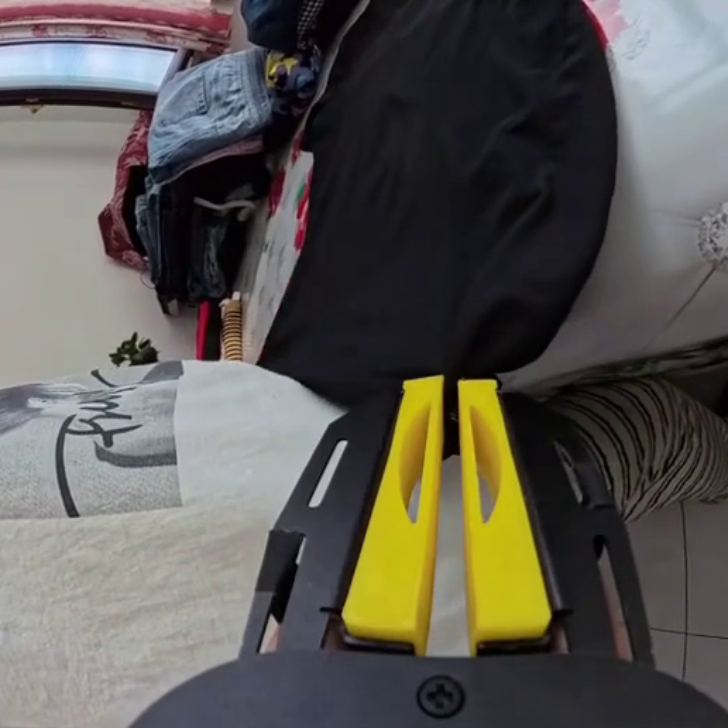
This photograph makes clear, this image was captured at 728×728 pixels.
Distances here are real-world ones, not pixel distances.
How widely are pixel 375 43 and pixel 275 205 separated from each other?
1.783 ft

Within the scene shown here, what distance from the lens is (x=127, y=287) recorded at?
6.305 ft

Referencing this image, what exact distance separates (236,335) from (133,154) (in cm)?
129.3

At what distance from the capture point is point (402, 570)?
0.065m

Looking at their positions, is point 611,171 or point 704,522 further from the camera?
point 704,522

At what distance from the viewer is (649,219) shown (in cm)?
16.1

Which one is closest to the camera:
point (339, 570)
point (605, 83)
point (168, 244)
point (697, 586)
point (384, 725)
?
point (384, 725)

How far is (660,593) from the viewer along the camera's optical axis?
703 millimetres

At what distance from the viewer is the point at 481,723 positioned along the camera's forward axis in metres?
0.036

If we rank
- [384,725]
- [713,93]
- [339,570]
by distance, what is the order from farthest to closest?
[713,93]
[339,570]
[384,725]

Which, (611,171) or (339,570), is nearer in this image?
(339,570)

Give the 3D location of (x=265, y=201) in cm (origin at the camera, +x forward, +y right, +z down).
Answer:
(105.7, -28.2, -45.2)

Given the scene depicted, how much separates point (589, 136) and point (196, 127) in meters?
0.948

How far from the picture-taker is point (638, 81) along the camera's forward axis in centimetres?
15.8

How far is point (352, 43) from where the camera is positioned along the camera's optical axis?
0.552m

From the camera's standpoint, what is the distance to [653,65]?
147 millimetres

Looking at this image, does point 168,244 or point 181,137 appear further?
point 168,244

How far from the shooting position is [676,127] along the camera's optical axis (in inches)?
5.53

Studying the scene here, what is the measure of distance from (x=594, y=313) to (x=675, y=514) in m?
0.878

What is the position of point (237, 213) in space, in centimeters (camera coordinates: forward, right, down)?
(121.2, -41.3, -48.0)

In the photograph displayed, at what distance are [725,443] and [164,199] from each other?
1483 millimetres

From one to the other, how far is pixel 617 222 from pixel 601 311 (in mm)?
52

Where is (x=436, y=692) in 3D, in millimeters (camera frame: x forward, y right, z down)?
(43, 8, 45)
